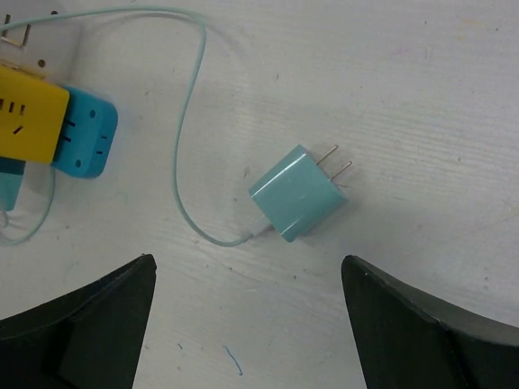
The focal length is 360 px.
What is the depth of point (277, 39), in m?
0.227
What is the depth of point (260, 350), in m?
0.246
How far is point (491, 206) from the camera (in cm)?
19.2
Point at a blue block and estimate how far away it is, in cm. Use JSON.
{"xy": [91, 121], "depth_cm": 26.3}
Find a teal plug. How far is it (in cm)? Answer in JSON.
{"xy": [295, 194], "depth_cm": 20.3}
